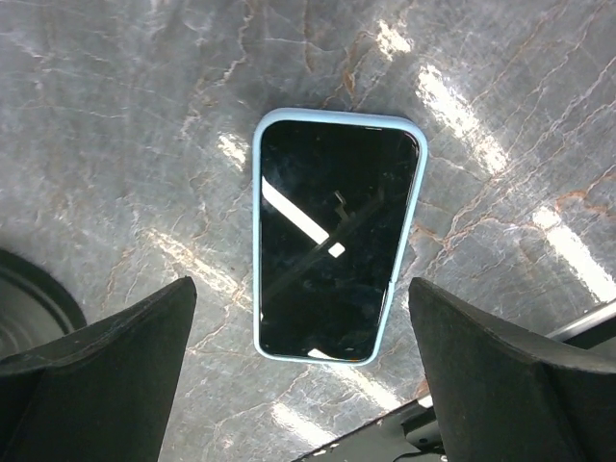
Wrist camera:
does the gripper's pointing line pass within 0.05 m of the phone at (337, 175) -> yep
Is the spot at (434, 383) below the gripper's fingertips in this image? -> yep
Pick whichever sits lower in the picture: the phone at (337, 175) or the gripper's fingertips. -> the gripper's fingertips
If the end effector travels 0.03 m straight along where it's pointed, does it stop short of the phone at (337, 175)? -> yep
